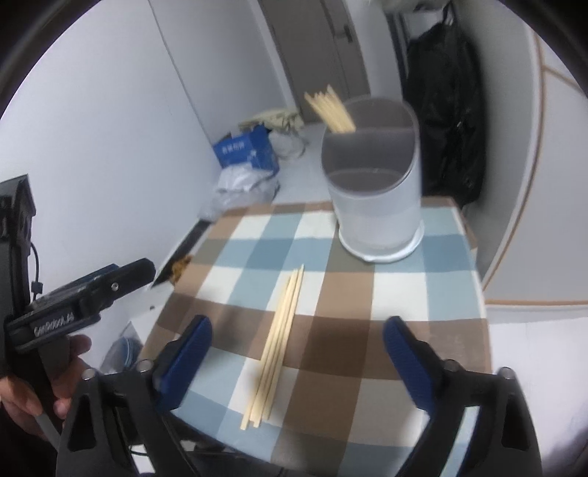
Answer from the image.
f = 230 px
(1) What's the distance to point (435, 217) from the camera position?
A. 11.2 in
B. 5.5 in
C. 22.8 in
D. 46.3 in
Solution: A. 11.2 in
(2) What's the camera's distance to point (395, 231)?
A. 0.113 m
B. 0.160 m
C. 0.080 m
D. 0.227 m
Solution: D. 0.227 m
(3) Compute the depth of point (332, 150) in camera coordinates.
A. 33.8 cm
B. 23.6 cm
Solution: B. 23.6 cm
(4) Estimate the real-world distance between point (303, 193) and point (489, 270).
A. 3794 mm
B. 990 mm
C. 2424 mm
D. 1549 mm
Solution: B. 990 mm
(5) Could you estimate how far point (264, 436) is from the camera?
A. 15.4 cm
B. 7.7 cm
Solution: A. 15.4 cm
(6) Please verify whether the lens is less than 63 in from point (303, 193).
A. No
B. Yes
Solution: B. Yes
